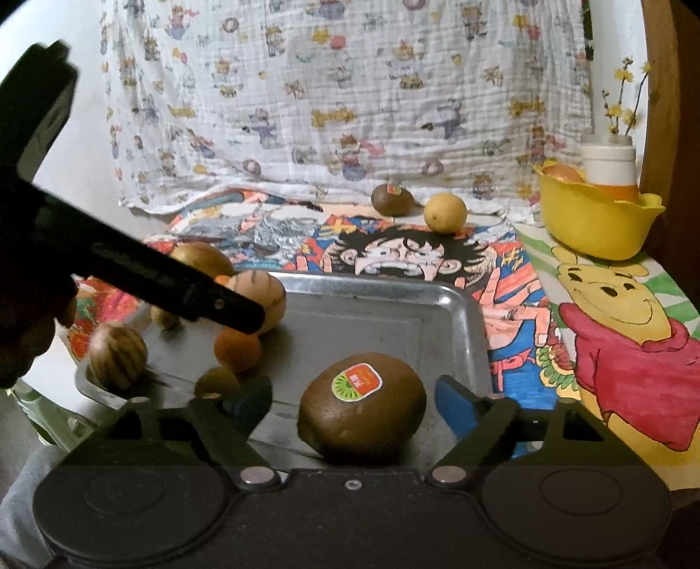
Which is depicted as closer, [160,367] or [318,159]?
[160,367]

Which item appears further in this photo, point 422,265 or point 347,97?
point 347,97

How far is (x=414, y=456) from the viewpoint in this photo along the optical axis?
0.521 feet

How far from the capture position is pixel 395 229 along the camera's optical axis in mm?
439

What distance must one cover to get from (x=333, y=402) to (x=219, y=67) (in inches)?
23.52

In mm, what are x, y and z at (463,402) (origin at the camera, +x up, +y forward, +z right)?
(-36, 108, 39)

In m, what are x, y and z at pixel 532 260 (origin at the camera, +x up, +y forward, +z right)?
(0.045, 0.312, 0.192)

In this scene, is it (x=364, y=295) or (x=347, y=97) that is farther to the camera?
(x=347, y=97)

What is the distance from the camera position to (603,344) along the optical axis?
19.8cm

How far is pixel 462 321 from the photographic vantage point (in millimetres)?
244

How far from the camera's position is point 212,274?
0.29 metres

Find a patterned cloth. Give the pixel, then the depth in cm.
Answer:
[350,88], 43.0 cm

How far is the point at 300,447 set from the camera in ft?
0.54

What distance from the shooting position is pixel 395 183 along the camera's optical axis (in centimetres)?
51.2

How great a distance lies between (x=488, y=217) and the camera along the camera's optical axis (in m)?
0.48

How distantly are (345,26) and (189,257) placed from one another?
417 mm

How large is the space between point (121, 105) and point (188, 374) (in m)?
0.70

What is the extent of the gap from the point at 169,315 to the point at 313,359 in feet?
0.45

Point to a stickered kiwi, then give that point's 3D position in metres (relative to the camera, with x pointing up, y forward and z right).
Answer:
[362, 405], at (-0.044, 0.134, 0.004)
